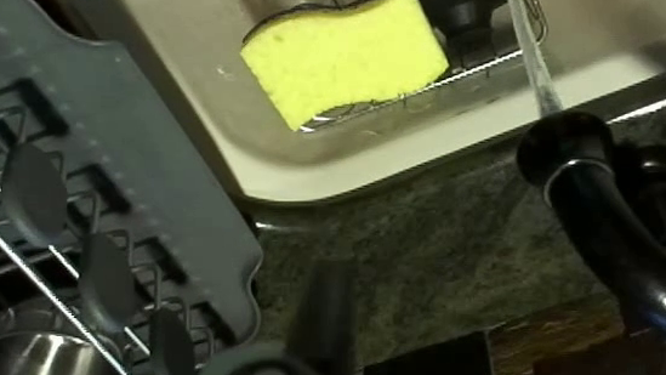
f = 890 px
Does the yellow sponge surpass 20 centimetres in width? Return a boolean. false
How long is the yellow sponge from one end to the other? 11.5 centimetres
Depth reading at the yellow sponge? 56.4 centimetres
